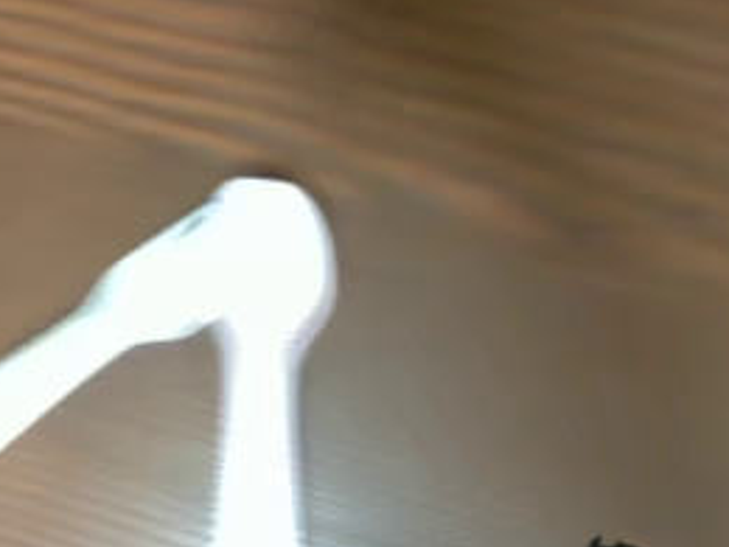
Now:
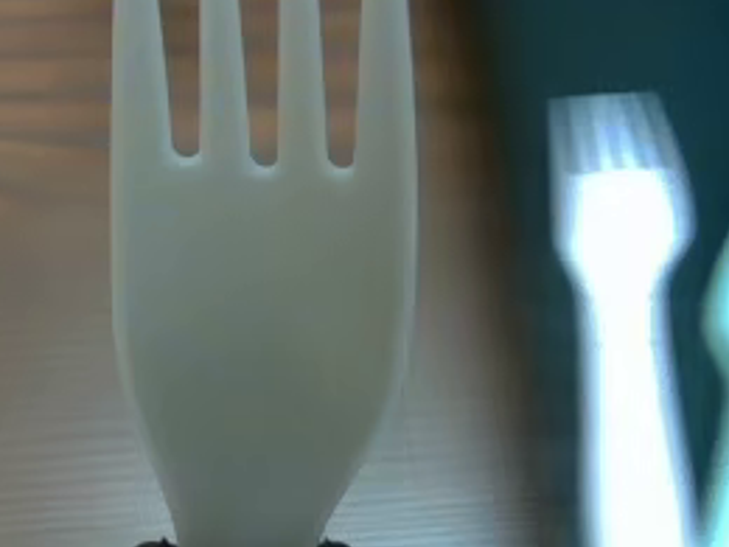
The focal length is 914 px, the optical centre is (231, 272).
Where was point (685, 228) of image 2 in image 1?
out of view
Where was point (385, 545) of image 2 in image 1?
out of view
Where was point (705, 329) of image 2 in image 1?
out of view
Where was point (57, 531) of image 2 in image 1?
out of view
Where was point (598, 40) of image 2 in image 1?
out of view
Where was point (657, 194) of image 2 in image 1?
out of view
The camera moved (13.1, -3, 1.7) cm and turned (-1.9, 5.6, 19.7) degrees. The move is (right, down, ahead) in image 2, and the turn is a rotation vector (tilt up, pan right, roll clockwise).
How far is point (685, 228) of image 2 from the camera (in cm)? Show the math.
Match in image 1: out of view, so can't triangulate
Depth by eye ~ 27.0 cm
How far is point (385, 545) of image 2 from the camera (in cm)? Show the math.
Match in image 1: out of view, so can't triangulate
Depth by eye ~ 28.4 cm
